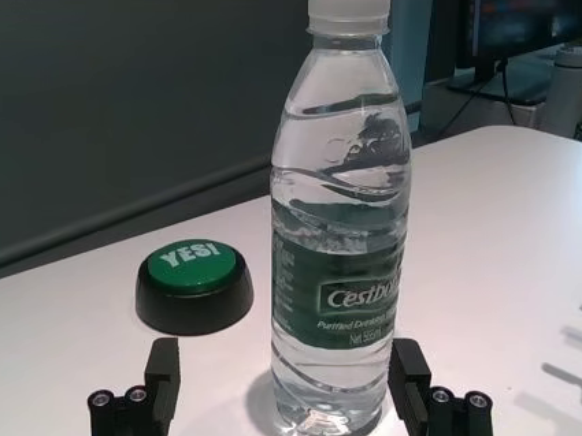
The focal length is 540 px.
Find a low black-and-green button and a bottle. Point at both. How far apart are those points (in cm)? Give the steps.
Low black-and-green button: pixel (193, 283), depth ≈ 35.4 cm
Bottle: pixel (341, 148), depth ≈ 21.2 cm
Gap in the image plane ≈ 10.5 cm
Depth gap = 35.4 - 21.2 = 14.2 cm
Distance = sqrt(gap in the image plane^2 + depth gap^2) = sqrt(10.5^2 + 14.2^2) = 17.7 cm
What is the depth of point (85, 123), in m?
0.779
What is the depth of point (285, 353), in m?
0.267
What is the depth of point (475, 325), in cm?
36.5
